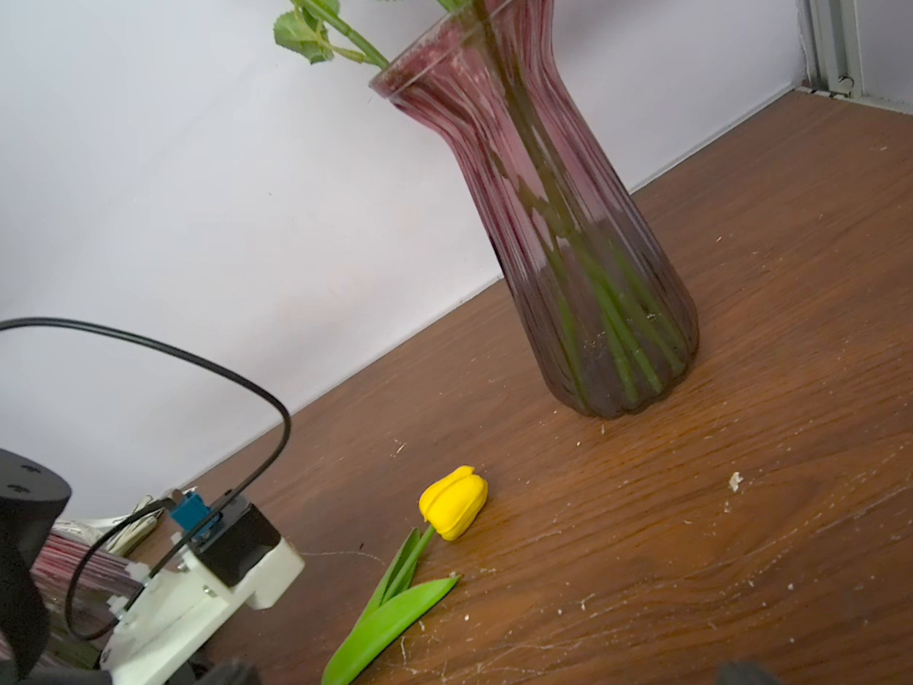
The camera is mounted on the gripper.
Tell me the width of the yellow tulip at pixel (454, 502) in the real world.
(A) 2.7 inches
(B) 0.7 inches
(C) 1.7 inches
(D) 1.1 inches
C
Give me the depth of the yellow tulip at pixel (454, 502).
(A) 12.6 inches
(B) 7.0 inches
A
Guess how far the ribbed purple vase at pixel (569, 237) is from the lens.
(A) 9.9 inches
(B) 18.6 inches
A
